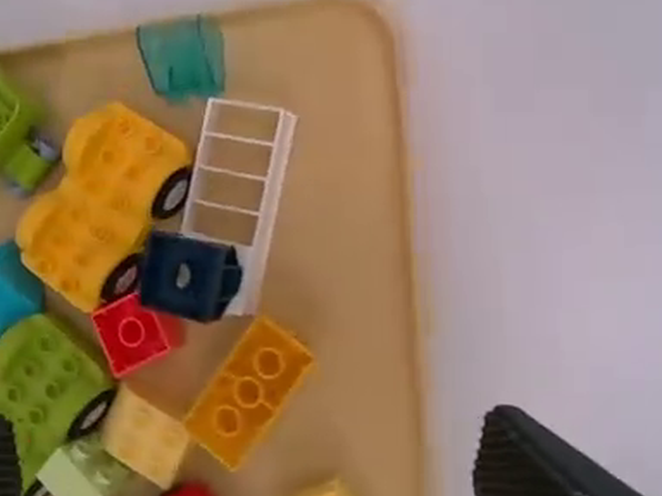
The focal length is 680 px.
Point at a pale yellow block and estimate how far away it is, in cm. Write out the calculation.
Location: (147, 433)
Opposite edges: (109, 416), (182, 462)
Span in the image = sqrt((182 - 109)^2 + (462 - 416)^2) = 86 px
True span: about 4.3 cm
Distance = focal length * true span / span in the image = 680 * 4.3 / 86 = 34.0 cm
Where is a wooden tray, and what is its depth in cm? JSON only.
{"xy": [369, 303], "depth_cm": 30.6}
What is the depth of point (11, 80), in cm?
37.9
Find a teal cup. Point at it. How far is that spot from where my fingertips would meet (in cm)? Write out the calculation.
Where the fingertips would meet: pixel (249, 448), depth: about 9.5 cm
Teal cup: pixel (183, 59), depth: about 32.6 cm
Forward = object depth - fingertip depth = 32.6 - 9.5 = 23.1 cm
Right of the fingertips: about -3.1 cm
Down from the fingertips: about -10.5 cm
Distance = sqrt(forward^2 + right^2 + down^2) = sqrt(23.1^2 + (-3.1)^2 + (-10.5)^2) = 25.6 cm
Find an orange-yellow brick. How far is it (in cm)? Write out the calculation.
Location: (249, 391)
Opposite edges: (206, 450), (290, 332)
Span in the image = sqrt((290 - 206)^2 + (450 - 332)^2) = 145 px
True span: about 6.8 cm
Distance = focal length * true span / span in the image = 680 * 6.8 / 145 = 31.9 cm
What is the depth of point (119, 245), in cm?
31.9
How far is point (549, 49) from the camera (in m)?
0.29
